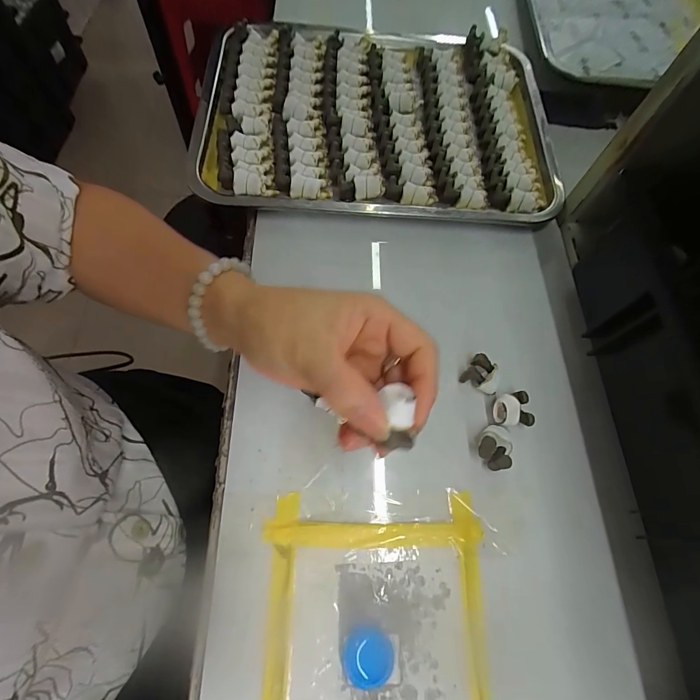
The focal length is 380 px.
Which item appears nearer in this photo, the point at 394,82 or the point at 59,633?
the point at 59,633

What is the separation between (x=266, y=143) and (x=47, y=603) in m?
0.378

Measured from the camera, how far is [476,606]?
245 mm

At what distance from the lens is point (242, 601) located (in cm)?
23.4

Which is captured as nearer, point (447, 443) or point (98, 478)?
point (98, 478)

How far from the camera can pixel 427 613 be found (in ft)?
0.786

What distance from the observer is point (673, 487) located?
292 millimetres

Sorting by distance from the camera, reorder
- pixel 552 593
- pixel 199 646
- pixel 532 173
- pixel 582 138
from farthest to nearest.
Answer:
pixel 582 138, pixel 532 173, pixel 552 593, pixel 199 646

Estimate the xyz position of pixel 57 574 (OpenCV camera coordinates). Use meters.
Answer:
(-0.148, 0.113, 0.193)

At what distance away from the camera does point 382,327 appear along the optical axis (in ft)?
0.635

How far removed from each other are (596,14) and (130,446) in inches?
28.56

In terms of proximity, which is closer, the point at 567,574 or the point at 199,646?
the point at 199,646

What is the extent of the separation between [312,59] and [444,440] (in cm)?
42.5

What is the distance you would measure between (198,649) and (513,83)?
58.2 centimetres

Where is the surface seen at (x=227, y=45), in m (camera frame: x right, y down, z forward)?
(-0.134, -0.332, 0.417)

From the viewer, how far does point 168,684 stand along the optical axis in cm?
40.1

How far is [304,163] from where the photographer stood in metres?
0.351

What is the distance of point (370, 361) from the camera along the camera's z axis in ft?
0.692

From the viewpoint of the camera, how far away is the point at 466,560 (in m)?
0.252

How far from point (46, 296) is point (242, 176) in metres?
0.179

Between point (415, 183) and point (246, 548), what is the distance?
32.5cm

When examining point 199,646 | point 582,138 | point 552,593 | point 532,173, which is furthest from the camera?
point 582,138

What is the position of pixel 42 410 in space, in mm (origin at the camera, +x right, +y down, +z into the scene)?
(-161, 32, 200)
